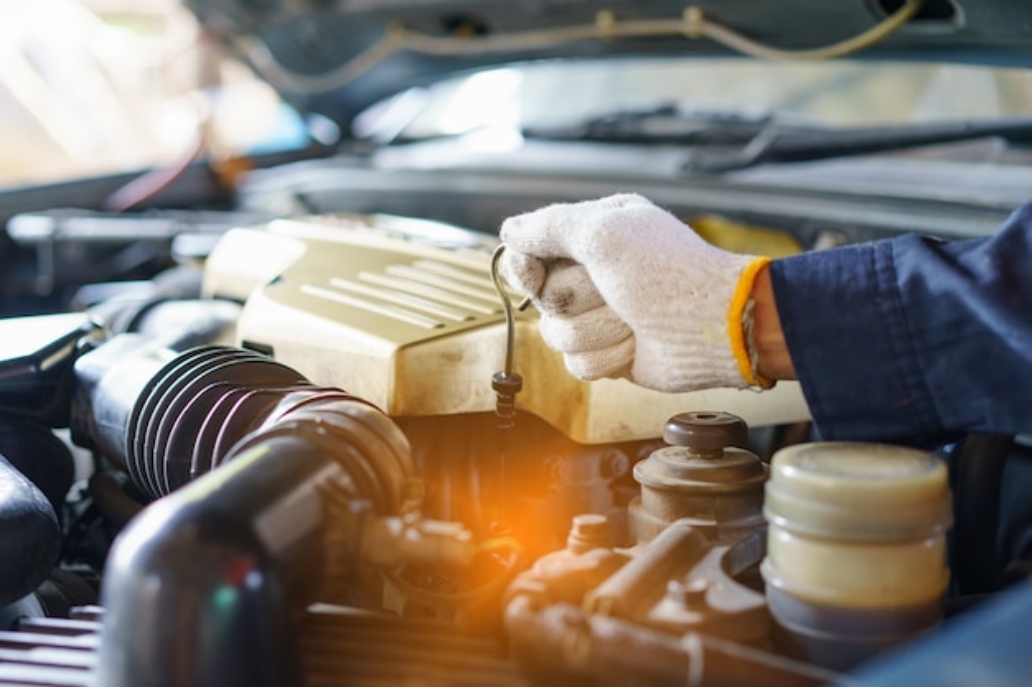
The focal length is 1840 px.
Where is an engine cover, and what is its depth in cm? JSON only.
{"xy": [427, 325], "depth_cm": 120.1}
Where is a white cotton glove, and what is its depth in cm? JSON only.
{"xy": [633, 294], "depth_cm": 106.6}
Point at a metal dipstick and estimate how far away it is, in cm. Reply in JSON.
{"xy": [505, 389], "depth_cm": 114.4}
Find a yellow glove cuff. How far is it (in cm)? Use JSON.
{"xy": [745, 325], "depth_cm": 106.7}
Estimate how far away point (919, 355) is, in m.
1.02
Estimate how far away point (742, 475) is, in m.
1.04
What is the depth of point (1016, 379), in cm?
100.4
